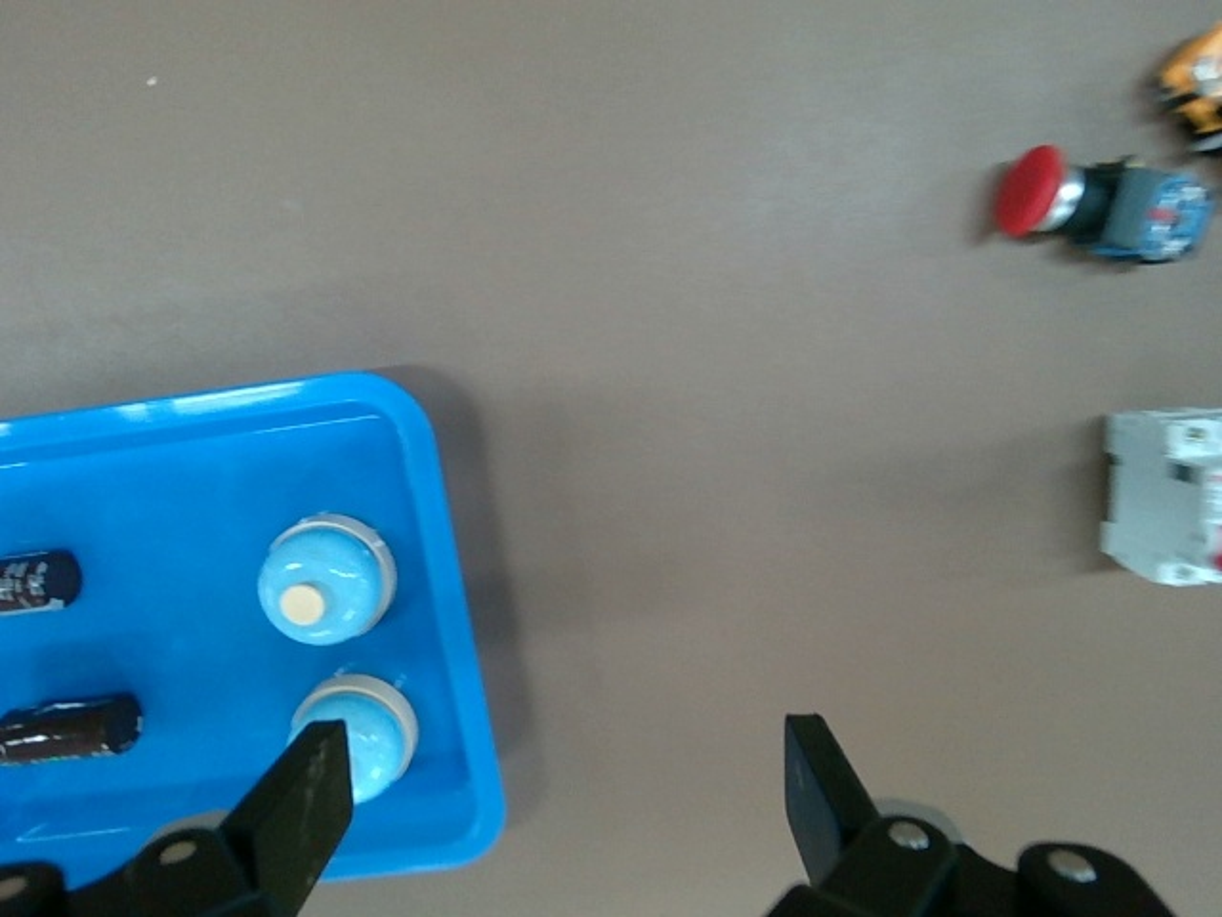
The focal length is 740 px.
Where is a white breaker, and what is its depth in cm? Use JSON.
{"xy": [1167, 497], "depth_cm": 32.4}
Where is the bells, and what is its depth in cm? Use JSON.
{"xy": [325, 581], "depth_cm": 34.6}
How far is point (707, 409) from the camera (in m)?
0.36
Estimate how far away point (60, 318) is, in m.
0.36
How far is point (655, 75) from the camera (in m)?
0.33
